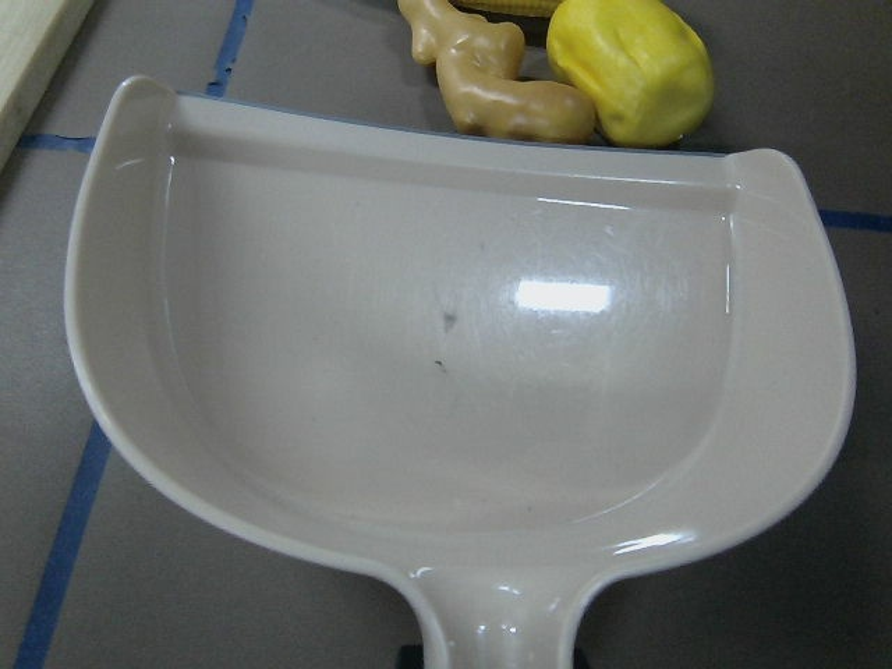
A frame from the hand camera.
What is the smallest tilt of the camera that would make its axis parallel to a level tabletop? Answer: 64°
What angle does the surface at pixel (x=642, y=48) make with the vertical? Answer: 68°
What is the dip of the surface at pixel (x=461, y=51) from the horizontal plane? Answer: 17°
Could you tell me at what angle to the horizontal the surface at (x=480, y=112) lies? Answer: 52°
